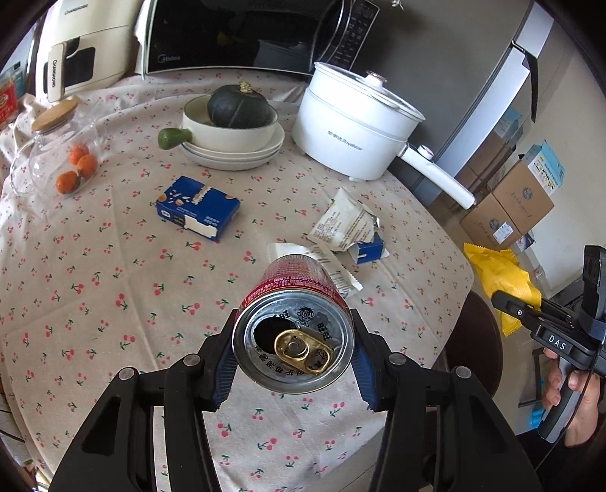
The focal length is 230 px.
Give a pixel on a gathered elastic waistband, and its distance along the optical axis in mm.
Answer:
I don't see the gathered elastic waistband anywhere in the frame.
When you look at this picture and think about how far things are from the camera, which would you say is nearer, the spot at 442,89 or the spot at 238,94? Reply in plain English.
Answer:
The spot at 238,94, I think.
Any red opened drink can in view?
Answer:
Yes.
